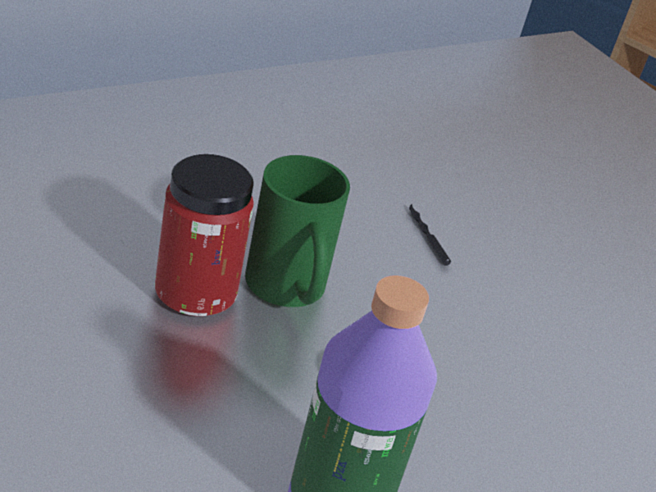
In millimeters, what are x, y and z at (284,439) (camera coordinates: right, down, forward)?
(-30, 134, 728)

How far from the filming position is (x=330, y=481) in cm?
63.2

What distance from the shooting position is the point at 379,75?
117.4cm

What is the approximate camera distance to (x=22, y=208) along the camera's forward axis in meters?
0.871

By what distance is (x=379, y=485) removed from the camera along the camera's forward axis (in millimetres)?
632

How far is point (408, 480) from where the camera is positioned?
0.720 metres

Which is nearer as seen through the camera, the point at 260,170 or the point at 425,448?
the point at 425,448

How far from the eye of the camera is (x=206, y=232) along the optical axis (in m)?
0.752

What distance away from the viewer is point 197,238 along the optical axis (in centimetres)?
75.5

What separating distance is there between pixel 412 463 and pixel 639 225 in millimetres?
424

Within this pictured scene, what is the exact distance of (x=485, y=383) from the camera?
81.1 cm

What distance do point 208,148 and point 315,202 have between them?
0.609 feet

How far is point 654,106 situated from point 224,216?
2.270ft

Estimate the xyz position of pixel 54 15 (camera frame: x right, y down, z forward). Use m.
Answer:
(-0.280, -0.237, 1.077)

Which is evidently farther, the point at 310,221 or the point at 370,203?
the point at 370,203

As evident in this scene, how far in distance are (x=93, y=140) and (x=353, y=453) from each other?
18.77 inches

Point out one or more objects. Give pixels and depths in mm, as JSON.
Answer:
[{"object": "mug", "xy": [296, 230], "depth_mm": 790}]

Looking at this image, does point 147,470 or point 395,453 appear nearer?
point 395,453
